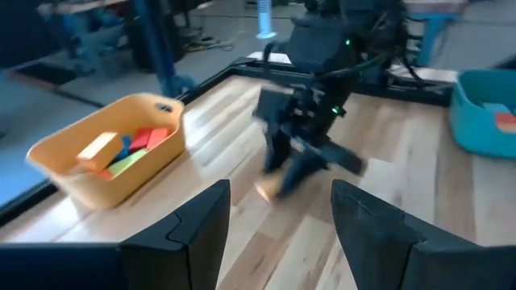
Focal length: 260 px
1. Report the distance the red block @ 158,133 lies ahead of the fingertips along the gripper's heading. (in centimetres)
Roughly 33.9 centimeters ahead of the tips.
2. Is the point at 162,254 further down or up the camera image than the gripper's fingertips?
In the camera image, the point at 162,254 appears further down.
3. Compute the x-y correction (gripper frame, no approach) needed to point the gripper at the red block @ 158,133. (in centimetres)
To center the red block @ 158,133 on the tool axis, the gripper moves 18.8 centimeters to the left and 7.7 centimeters down.
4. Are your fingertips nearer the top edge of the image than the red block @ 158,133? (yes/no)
No.
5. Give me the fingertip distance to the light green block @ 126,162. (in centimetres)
Around 36.3 centimeters to the light green block @ 126,162.
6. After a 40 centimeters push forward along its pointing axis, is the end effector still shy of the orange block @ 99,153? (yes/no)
No
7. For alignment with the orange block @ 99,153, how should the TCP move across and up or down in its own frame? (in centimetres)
To line the gripper up with the orange block @ 99,153 in its own frame, it should move 24.6 centimeters to the left and 8.3 centimeters down.
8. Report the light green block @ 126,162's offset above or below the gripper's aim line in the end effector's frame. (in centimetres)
The up/down offset of the light green block @ 126,162 from the tool axis, in the gripper frame, is 10.3 centimeters down.
